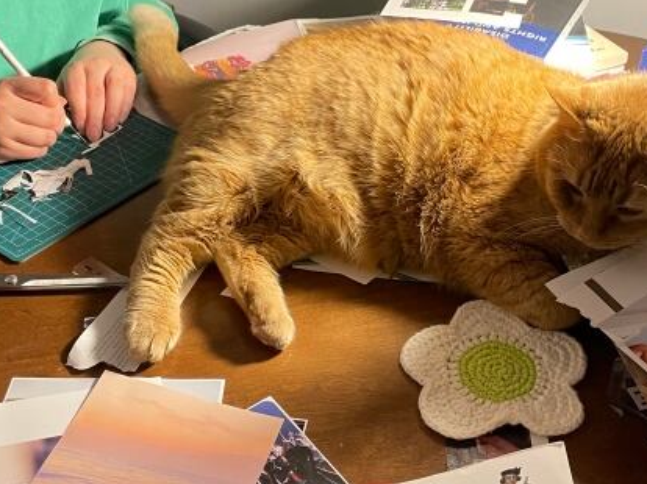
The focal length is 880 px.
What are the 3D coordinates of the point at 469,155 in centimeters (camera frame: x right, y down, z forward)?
(17, -10, 104)

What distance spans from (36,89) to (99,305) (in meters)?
0.30

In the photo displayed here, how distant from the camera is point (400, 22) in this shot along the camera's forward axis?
1186 millimetres

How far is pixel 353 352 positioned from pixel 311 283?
0.12 meters

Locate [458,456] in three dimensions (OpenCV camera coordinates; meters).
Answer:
(0.13, 0.20, 0.82)

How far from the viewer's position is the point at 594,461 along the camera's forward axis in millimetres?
811

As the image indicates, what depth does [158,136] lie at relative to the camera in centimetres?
122

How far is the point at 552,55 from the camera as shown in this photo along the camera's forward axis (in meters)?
1.25

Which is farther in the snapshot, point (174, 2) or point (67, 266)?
point (174, 2)

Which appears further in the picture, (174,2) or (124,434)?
(174,2)

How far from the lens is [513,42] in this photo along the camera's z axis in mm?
1255

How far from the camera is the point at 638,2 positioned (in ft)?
4.84

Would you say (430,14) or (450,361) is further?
(430,14)

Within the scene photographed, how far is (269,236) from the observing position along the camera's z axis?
105cm

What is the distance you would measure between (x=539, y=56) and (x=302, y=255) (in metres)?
0.48

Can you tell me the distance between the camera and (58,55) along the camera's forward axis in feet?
4.54

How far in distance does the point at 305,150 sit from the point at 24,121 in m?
0.35

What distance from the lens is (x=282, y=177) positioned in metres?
1.05

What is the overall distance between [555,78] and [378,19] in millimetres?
316

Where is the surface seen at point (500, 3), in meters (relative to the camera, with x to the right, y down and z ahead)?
(0.27, -0.37, 1.32)

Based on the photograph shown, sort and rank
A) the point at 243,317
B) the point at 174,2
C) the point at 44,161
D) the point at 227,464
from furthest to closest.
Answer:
the point at 174,2
the point at 44,161
the point at 243,317
the point at 227,464

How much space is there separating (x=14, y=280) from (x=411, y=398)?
1.47 ft

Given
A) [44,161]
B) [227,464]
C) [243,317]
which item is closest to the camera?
[227,464]
